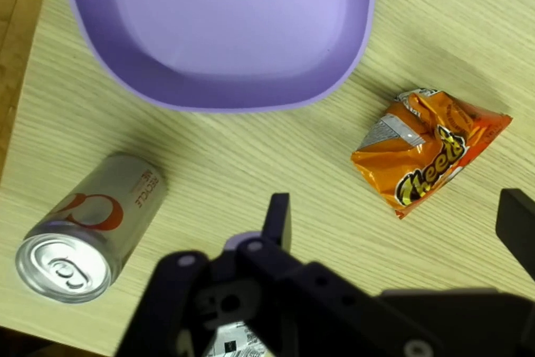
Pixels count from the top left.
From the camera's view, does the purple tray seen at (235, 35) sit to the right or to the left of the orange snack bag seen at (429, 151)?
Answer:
left
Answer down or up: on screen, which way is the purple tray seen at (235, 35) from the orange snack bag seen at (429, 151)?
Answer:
up
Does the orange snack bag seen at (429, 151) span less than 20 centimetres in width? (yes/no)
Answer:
yes
